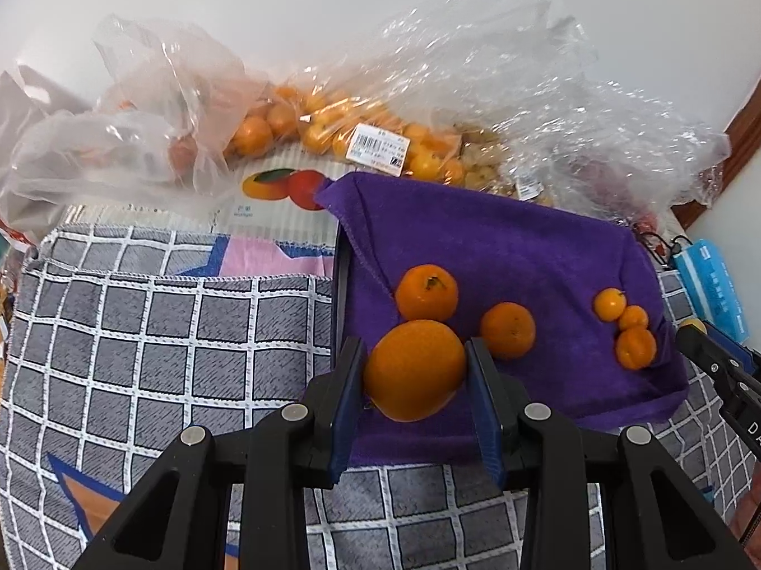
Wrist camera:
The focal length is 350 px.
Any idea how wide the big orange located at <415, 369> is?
Looks like 3.0 cm.

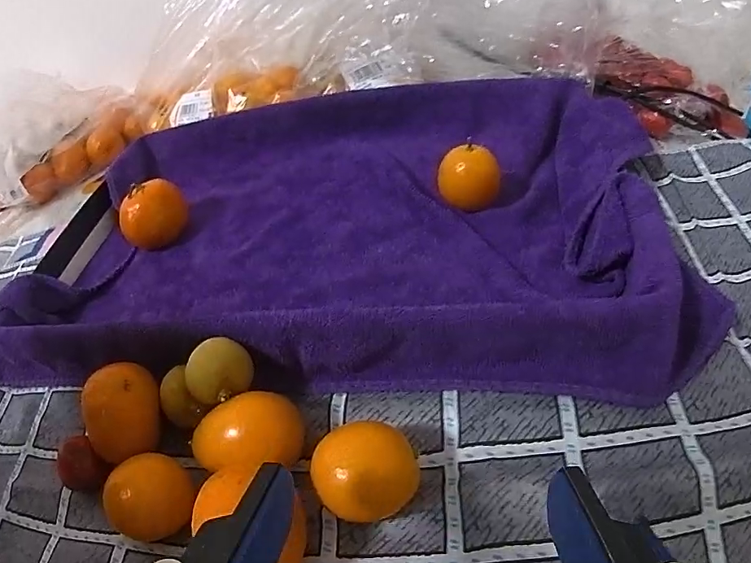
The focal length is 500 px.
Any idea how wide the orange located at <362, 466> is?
Looks like 3.2 cm.

